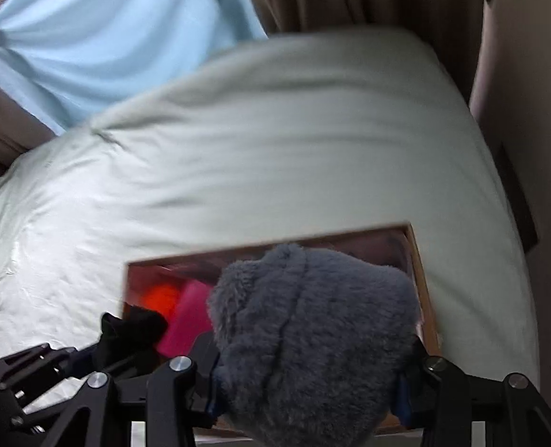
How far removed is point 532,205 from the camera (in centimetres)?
41.5

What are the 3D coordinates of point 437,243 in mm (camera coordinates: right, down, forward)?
(189, 22, 304)

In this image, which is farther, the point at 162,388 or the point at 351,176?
the point at 351,176

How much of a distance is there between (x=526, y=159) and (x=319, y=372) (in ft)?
2.05

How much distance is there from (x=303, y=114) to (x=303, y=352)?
443 millimetres

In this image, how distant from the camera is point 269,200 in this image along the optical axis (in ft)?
1.34

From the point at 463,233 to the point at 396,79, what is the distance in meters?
0.29

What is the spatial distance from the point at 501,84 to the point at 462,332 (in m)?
0.56

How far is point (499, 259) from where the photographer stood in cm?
26.4

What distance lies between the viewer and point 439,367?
0.219ft

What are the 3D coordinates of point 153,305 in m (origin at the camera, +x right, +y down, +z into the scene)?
(-0.144, 0.092, 0.308)

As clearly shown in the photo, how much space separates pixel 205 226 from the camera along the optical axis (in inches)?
16.77

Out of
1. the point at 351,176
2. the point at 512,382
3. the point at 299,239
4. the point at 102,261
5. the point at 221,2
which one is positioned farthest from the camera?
the point at 221,2

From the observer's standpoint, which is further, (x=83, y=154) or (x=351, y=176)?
(x=83, y=154)

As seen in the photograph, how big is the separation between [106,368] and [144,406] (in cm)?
10.7

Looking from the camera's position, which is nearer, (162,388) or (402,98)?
(162,388)

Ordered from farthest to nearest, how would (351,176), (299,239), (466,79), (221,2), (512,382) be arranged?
(221,2) > (466,79) > (351,176) > (299,239) > (512,382)

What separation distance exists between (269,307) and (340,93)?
46.1 cm

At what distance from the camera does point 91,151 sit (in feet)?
2.19

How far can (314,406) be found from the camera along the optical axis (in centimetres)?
6.8

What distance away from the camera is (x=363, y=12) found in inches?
20.96

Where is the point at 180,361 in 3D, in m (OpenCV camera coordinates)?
(-0.030, 0.042, 0.079)

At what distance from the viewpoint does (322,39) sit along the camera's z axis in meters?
0.48
